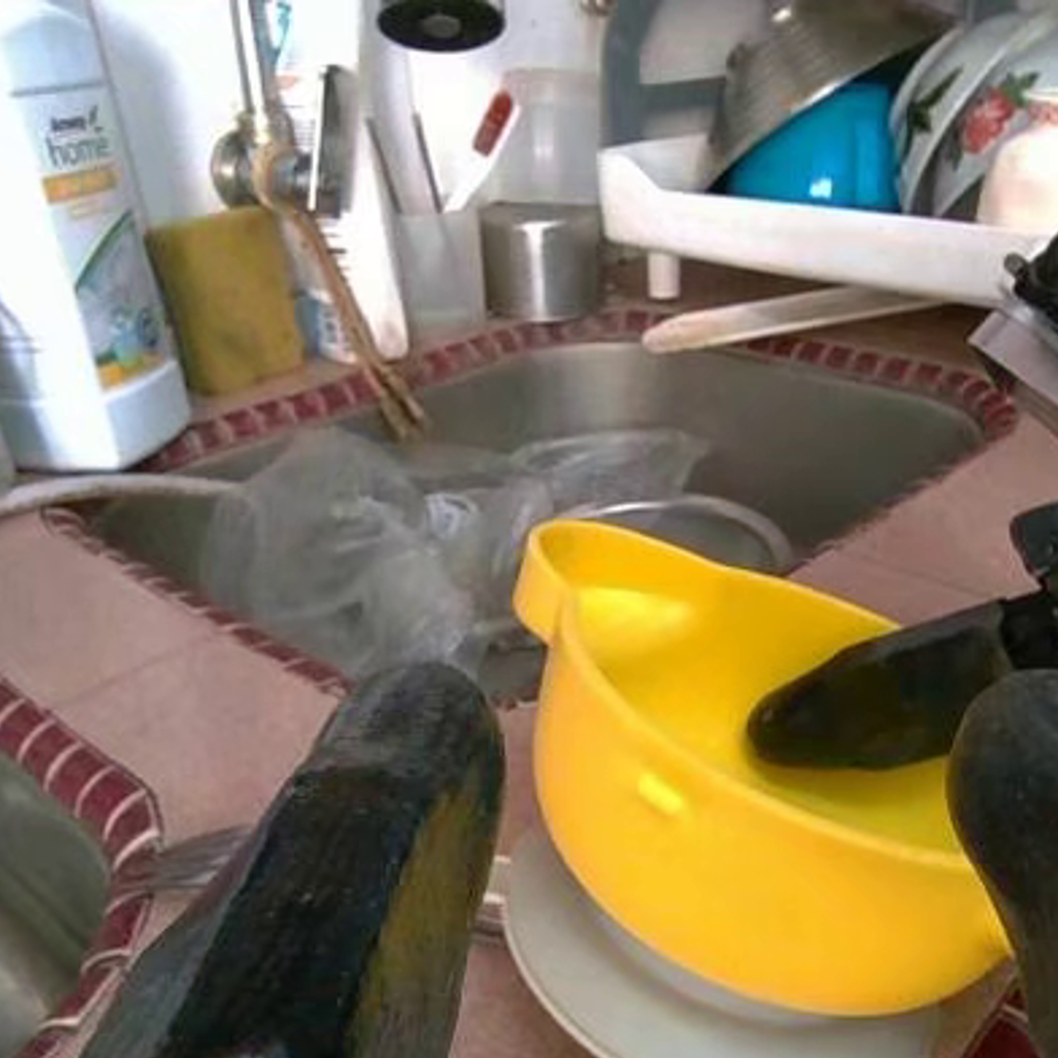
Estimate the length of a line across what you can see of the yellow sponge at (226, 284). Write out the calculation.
Physical size ~ 8.9 cm
Edges: (207, 217), (255, 383)
Size in pixels = sqrt((255 - 207)**2 + (383 - 217)**2) = 173 px
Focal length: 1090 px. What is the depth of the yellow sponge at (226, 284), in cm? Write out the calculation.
Depth = focal length * physical size / size in pixels = 1090 * 8.9 / 173 = 56.1 cm
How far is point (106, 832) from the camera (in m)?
0.302
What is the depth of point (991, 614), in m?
0.227
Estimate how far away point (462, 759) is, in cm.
9.1
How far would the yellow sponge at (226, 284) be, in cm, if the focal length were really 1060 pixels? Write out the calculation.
Depth = focal length * physical size / size in pixels = 1060 * 8.9 / 173 = 54.5 cm
